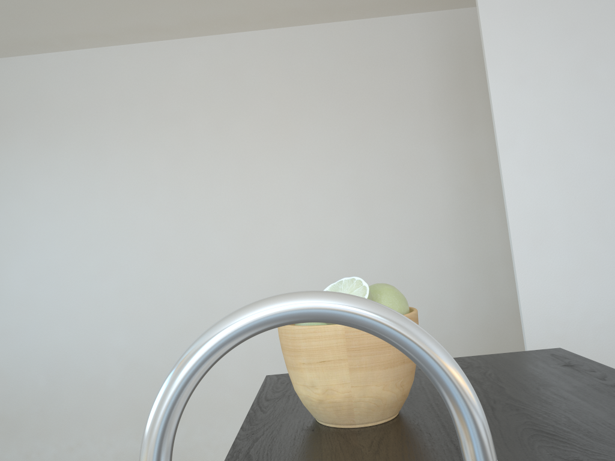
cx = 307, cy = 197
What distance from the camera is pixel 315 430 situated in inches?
28.1

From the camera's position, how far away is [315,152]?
341cm

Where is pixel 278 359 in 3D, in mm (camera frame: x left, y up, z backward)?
(179, -1002, -3269)

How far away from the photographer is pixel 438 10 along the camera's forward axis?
3479 millimetres

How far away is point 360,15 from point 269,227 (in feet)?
4.89

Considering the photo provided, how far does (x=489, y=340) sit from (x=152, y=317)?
2084mm

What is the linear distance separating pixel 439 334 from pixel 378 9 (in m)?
2.07

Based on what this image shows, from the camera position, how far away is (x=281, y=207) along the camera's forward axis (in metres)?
3.37

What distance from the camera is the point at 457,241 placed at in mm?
3316

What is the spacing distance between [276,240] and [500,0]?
1.90 m

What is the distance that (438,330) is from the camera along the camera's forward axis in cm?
326

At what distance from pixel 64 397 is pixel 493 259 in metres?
2.79

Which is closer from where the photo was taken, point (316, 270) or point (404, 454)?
point (404, 454)

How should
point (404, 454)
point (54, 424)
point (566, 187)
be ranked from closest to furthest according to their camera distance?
point (404, 454)
point (566, 187)
point (54, 424)

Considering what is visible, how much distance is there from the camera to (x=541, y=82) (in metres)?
2.03

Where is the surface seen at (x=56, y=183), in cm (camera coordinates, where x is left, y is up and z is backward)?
(162, 9, -344)

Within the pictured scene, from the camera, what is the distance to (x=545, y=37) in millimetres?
2052

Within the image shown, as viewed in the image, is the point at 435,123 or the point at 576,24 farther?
the point at 435,123

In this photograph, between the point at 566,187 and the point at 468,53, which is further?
the point at 468,53

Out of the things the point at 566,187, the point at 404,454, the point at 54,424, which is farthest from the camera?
the point at 54,424

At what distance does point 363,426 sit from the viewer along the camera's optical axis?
70 cm

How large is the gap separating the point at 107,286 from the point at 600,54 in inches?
116

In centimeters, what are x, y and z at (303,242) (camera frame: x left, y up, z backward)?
(2, -28, -334)
